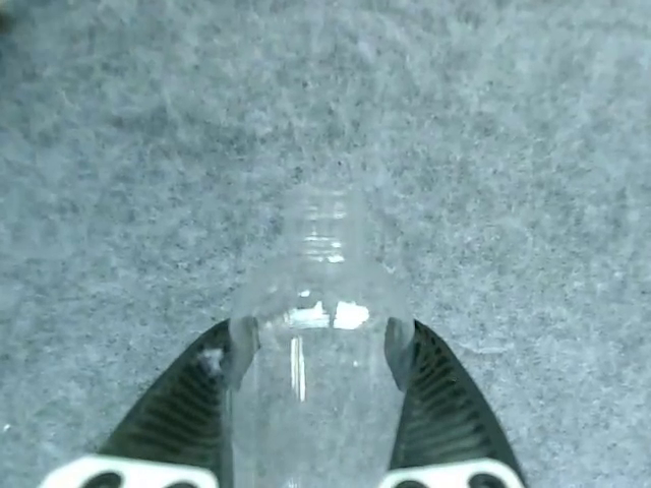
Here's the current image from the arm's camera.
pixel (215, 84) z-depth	5 in
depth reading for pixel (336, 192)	6 in
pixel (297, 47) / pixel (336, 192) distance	2 in
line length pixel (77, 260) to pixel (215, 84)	3 in
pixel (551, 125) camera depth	6 in
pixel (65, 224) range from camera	5 in
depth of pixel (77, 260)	6 in
